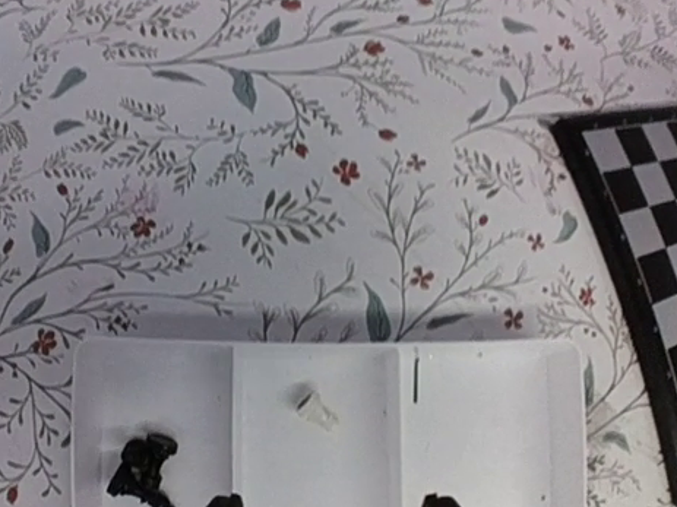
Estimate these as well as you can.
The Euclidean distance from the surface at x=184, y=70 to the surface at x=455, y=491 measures 12 inches.
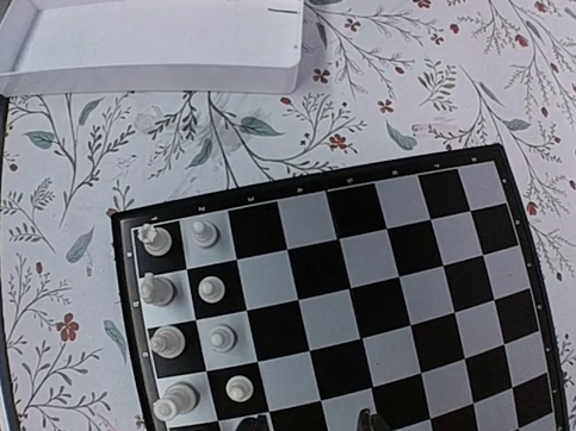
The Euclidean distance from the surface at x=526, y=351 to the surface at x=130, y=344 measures 10 inches.
